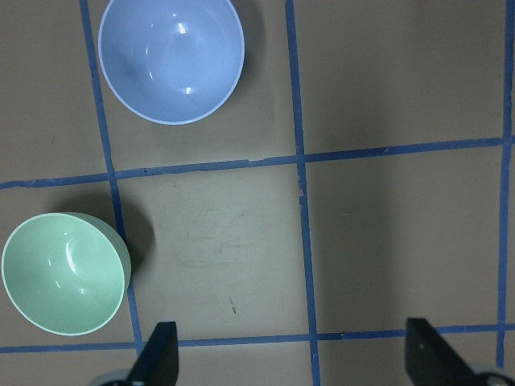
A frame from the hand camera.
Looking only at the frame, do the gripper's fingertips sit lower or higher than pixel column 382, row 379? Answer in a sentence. The gripper's fingertips are higher in the frame.
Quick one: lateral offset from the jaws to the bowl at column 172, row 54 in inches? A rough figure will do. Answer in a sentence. The left/right gap between the gripper fingers and the bowl at column 172, row 54 measures 5 inches to the left.
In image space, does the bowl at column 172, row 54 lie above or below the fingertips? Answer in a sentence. In the 2D image, the bowl at column 172, row 54 is above the fingertips.
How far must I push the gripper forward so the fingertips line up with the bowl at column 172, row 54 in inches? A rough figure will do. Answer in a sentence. Moving straight along its axis, the tool tip reaches the level of the bowl at column 172, row 54 after 12 inches.
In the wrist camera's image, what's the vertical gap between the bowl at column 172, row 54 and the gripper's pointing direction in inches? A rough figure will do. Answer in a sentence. In the eye-in-hand camera, the up/down gap between the gripper's aim and the bowl at column 172, row 54 is 7 inches up.
